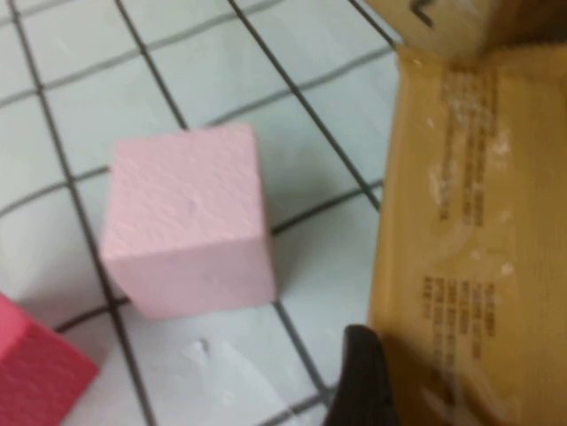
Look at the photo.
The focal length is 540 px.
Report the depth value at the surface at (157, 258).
12.0 cm
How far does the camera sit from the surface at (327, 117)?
18.1 cm
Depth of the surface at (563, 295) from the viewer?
12.8 cm
